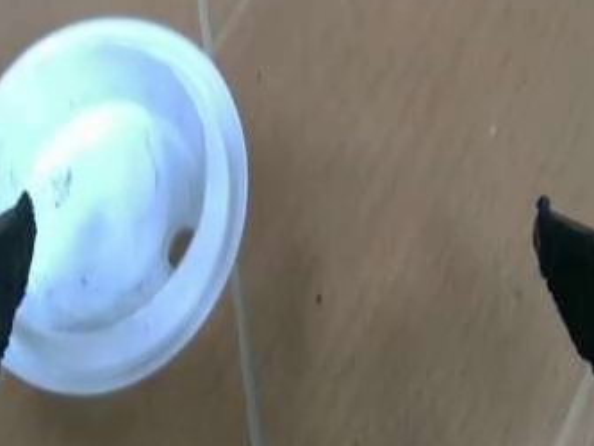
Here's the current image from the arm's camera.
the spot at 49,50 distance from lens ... 18.8 cm
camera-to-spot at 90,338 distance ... 17.2 cm
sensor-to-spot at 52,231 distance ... 18.5 cm
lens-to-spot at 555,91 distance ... 21.5 cm
